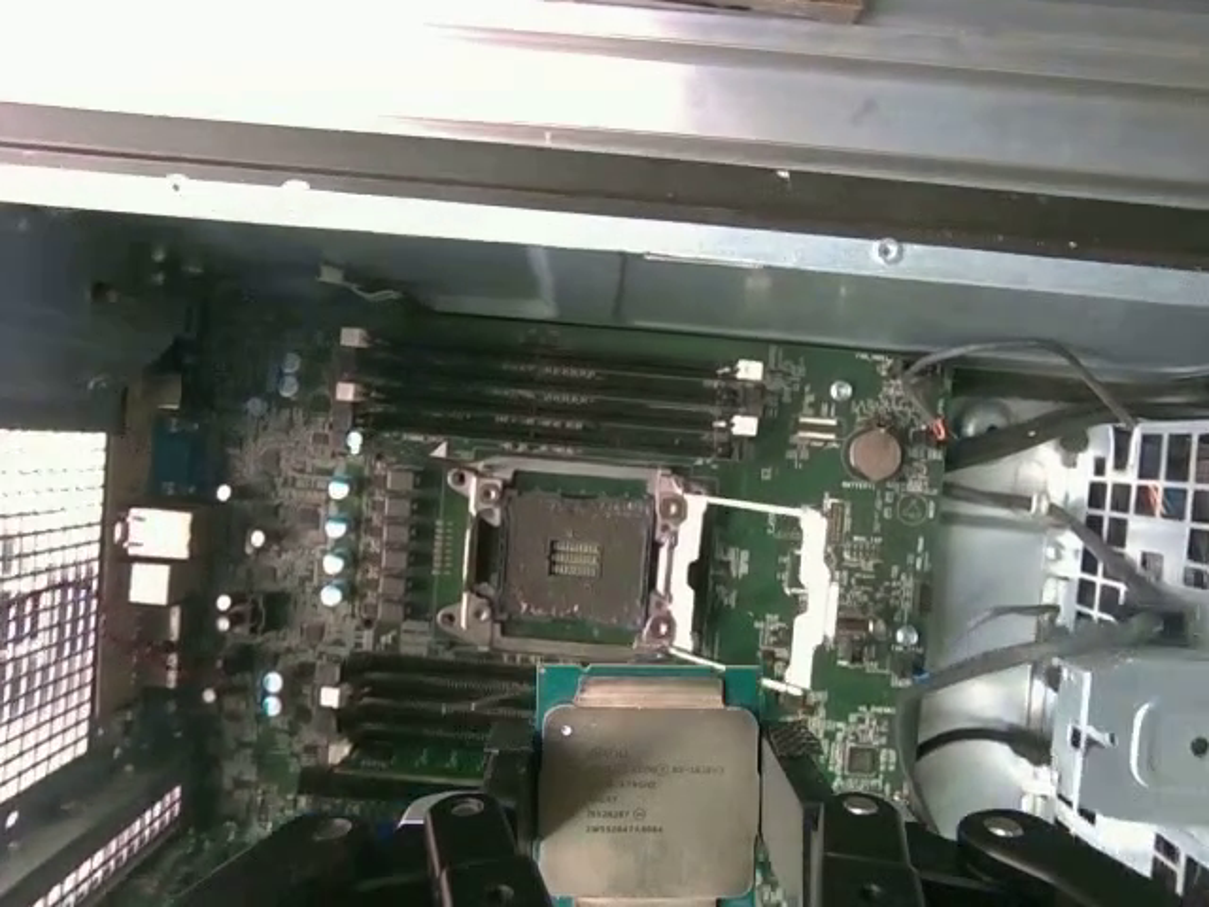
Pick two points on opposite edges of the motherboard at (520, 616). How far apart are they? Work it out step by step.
Actual size ≈ 28.8 cm
Edge pixels: (205, 595), (925, 644)
Size in pixels = sqrt((925 - 205)^2 + (644 - 595)^2) = 722 px
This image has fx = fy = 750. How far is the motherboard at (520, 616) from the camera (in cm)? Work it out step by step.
Distance = focal length * actual size / size in pixels = 750 * 28.8 / 722 = 29.9 cm
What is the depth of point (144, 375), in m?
0.268
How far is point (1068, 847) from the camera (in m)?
0.095
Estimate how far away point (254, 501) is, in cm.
29.5
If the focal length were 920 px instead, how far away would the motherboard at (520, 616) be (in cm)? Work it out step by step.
Distance = focal length * actual size / size in pixels = 920 * 28.8 / 722 = 36.7 cm
